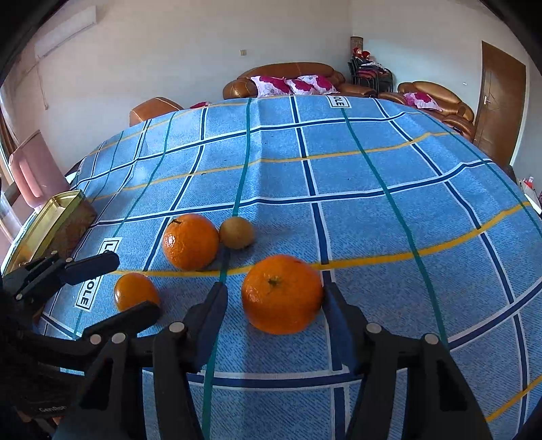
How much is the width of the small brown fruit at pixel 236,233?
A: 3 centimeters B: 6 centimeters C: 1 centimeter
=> A
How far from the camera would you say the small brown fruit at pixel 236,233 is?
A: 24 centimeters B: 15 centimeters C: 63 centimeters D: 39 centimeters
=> B
